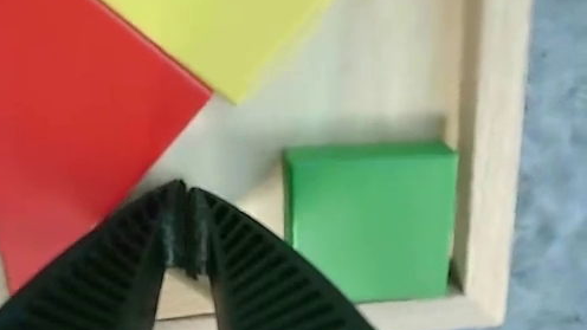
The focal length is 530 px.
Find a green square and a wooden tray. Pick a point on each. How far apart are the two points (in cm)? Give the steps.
Green square: at (369, 206), depth ≈ 11.2 cm
Wooden tray: at (427, 31), depth ≈ 11.0 cm
Gap in the image plane ≈ 3.8 cm
Depth gap = 11.2 − 11.0 = 0.2 cm
Straight-line distance = √(gap in the image plane² + depth gap²) = √(3.8² + 0.2²) = 3.8 cm
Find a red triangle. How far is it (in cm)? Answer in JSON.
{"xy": [75, 104], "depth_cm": 10.6}
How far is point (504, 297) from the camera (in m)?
0.123
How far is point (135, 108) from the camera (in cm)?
10.6
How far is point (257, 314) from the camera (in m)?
0.087
